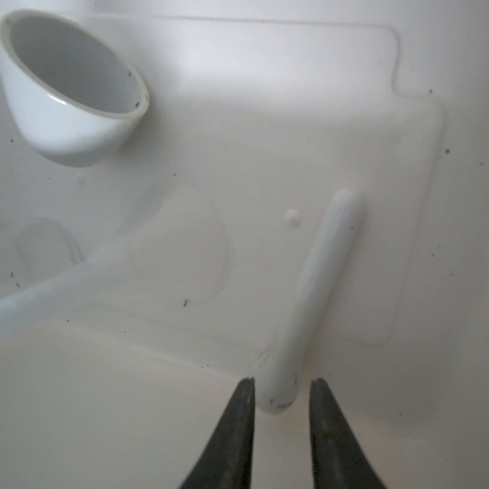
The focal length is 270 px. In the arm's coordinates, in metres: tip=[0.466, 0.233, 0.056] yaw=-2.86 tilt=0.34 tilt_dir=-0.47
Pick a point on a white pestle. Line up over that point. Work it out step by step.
White pestle: at (323, 275)
Going straight down, the gripper lands at: (301, 327)
Gap right in the image ≈ 0.010 m
Gap up in the image ≈ 0.027 m
Image right, in the arm's axes = (cos(yaw), sin(yaw)) = (cos(-2.86), sin(-2.86)) = (-0.961, -0.278)
Image up, in the arm's axes = (-sin(yaw), cos(yaw)) = (0.278, -0.961)
Move = gap right × image right + gap up × image up = 0.010 × (-0.961, -0.278) + 0.027 × (0.278, -0.961) = (-0.002, -0.029) m
Goal = tip + move = (0.466, 0.233) + (-0.002, -0.029) = (0.464, 0.204) m
Distance to move = √((-0.002)² + (-0.029)²) = 0.029 m
Lined up already (within 0.02 m)? 0.029 ≥ 0.02, so no
